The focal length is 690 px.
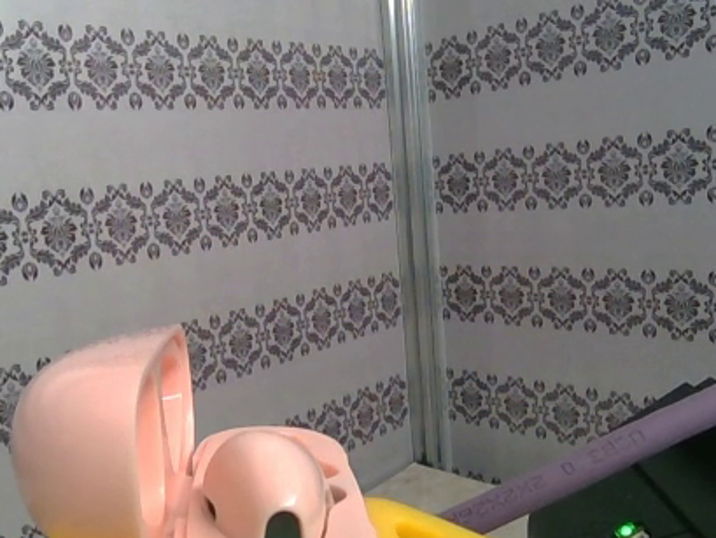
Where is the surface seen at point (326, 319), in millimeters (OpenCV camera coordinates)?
(-37, 58, 792)

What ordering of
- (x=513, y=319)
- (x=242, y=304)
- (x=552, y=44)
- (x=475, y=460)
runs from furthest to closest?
(x=475, y=460), (x=513, y=319), (x=552, y=44), (x=242, y=304)

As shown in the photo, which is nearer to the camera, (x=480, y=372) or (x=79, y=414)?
(x=79, y=414)

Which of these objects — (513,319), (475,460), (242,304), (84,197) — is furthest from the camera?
(475,460)

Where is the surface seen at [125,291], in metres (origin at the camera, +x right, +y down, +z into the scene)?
(-0.207, 0.020, 0.593)

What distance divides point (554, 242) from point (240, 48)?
39.4 cm

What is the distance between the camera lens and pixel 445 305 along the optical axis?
2.919 ft

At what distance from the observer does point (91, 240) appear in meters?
0.57

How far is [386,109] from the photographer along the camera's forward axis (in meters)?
0.87

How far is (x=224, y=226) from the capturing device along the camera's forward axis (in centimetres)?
67.9

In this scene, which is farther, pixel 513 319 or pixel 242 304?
pixel 513 319

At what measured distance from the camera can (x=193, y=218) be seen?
2.128ft

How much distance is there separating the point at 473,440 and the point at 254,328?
0.35 meters

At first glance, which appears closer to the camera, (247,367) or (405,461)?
(247,367)

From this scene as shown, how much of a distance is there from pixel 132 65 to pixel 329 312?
0.35 metres

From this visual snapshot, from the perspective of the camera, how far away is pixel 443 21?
0.83m

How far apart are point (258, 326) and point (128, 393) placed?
0.66 meters

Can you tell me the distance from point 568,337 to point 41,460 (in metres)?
0.78

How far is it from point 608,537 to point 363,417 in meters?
0.69

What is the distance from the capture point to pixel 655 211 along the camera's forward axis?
71.2cm

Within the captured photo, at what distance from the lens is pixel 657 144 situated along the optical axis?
701 millimetres

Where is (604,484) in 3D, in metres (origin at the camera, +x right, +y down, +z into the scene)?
(0.062, 0.055, 0.181)

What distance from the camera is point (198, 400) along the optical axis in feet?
2.15
